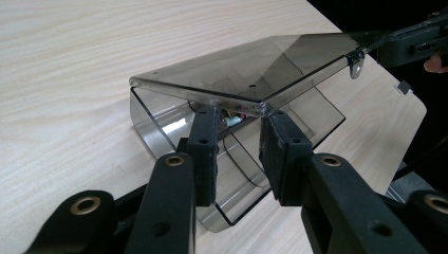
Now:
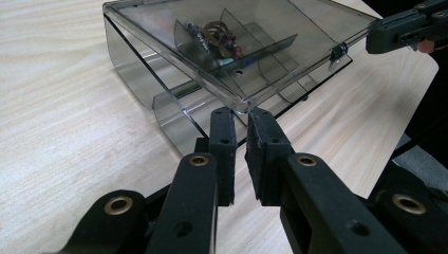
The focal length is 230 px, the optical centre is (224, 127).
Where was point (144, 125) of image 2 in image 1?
hidden
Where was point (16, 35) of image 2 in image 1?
[50, 97]
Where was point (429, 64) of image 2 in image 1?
[417, 107]
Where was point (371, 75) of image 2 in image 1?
[363, 121]
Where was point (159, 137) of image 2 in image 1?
hidden
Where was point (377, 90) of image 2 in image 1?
[369, 136]
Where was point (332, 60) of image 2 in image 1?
moved
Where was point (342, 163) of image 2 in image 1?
hidden
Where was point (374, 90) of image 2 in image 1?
[366, 136]
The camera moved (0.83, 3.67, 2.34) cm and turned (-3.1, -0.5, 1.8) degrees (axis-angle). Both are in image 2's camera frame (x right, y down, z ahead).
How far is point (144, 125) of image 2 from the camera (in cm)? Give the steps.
In image 1: hidden, so can't triangulate
Depth by eye ~ 16.6 cm
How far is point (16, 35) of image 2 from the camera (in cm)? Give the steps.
In image 1: (50, 97)
Lens distortion: small
Corrected for the turn = (50, 97) rotated by (3.1, 0.5, -1.8) degrees = (51, 90)
Shift in y = 90 - 35 = 55 px
Pixels from centre = 90 - 127 = -37 px
Depth = (focal length * move down - pixels from centre * move ahead) / shift = (230 * 3.67 - (-37) * 2.34) / 55 = (844.1 - (-86.58)) / 55 = 930.68 / 55 = 16.9 cm
